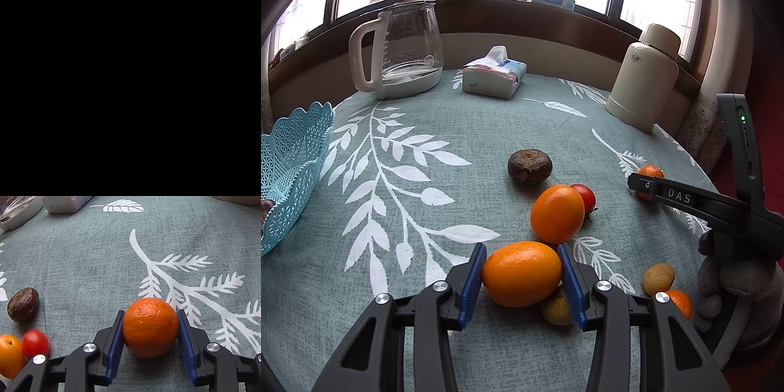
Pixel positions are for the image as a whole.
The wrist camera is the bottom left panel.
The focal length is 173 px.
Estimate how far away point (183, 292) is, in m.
0.14
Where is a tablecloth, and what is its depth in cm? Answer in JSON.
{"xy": [209, 231], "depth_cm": 18.3}
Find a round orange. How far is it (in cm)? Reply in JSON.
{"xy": [150, 331], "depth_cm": 9.2}
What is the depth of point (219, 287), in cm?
13.9
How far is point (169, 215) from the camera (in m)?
0.21
